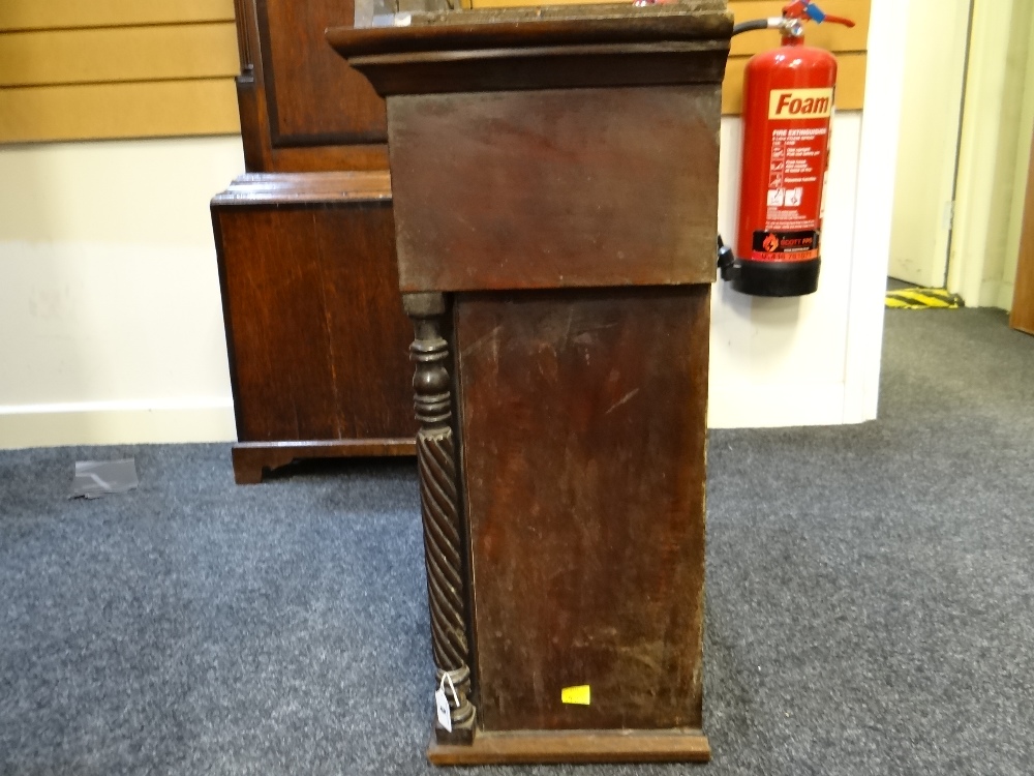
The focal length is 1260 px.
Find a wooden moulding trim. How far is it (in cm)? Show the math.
Location: (547, 66)
Edge pixels: (358, 69), (724, 60)
Apparent span = √((724 − 358)² + (69 − 60)²) = 366 px
Real span ≈ 50.1 cm
Depth = focal length × real span / apparent span = 1260 × 50.1 / 366 = 172.5 cm
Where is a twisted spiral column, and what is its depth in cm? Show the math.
Location: (441, 511)
Edge pixels: (425, 294), (459, 741)
Apparent span = √((459 − 425)² + (741 − 294)²) = 448 px
Real span ≈ 68.8 cm
Depth = focal length × real span / apparent span = 1260 × 68.8 / 448 = 193.5 cm
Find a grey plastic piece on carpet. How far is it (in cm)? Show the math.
Location: (103, 478)
Edge pixels: (71, 483), (135, 473)
Apparent span = √((135 − 71)² + (483 − 473)²) = 65 px
Real span ≈ 16.5 cm
Depth = focal length × real span / apparent span = 1260 × 16.5 / 65 = 319.8 cm
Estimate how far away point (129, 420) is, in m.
3.520
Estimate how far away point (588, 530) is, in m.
1.936
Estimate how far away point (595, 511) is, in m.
1.926
